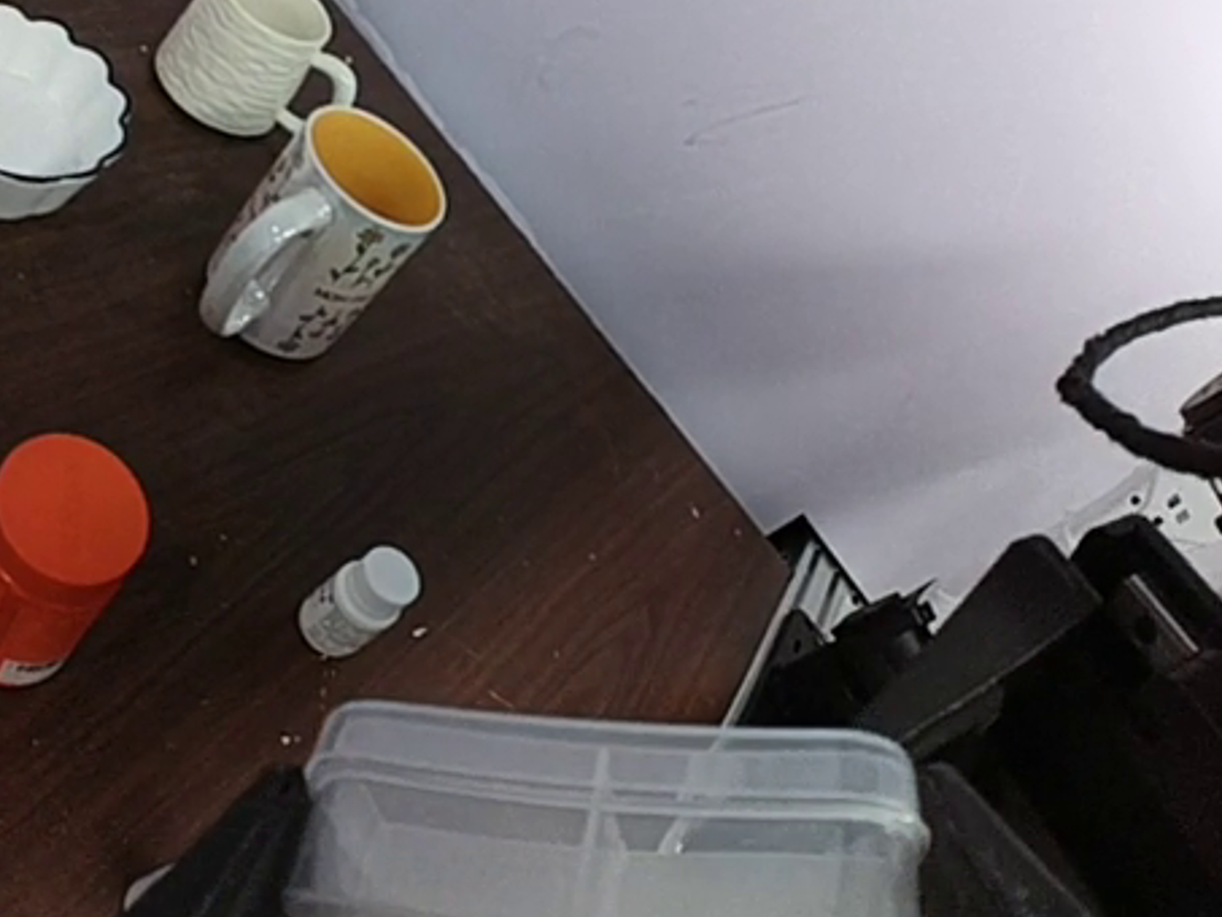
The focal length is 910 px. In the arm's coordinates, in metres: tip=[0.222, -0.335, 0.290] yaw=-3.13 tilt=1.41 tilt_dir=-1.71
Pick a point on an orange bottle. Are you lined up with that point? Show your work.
Orange bottle: at (60, 529)
Going straight down, the gripper lands at: (606, 823)
Gap right in the image ≈ -0.066 m
Gap up in the image ≈ 0.112 m
Image right, in the arm's axes = (cos(yaw), sin(yaw)) = (cos(-3.13), sin(-3.13)) = (-1.000, -0.012)
Image up, in the arm's axes = (-sin(yaw), cos(yaw)) = (0.012, -1.000)
Move = gap right · image right + gap up · image up = -0.066 · (-1.000, -0.012) + 0.112 · (0.012, -1.000) = (0.067, -0.111) m
Target = tip + move = (0.222, -0.335) + (0.067, -0.111) = (0.289, -0.446) m
Length of the move = √(0.067² + (-0.111)²) = 0.130 m
Lined up (within 0.02 m)? 0.130 ≥ 0.02, so no
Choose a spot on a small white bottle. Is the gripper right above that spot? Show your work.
Small white bottle: at (360, 602)
Going straight down, the gripper lands at: (606, 823)
Gap right in the image ≈ 0.060 m (as if seen from straight overhead; perspective puts the point's pixel left of the landing spot)
Gap up in the image ≈ 0.190 m
Image right, in the arm's axes = (cos(yaw), sin(yaw)) = (cos(-3.13), sin(-3.13)) = (-1.000, -0.012)
Image up, in the arm's axes = (-sin(yaw), cos(yaw)) = (0.012, -1.000)
Move = gap right · image right + gap up · image up = 0.060 · (-1.000, -0.012) + 0.190 · (0.012, -1.000) = (-0.058, -0.191) m
Target = tip + move = (0.222, -0.335) + (-0.058, -0.191) = (0.164, -0.526) m
Length of the move = √((-0.058)² + (-0.191)²) = 0.200 m
Lined up (within 0.02 m)? 0.200 ≥ 0.02, so no
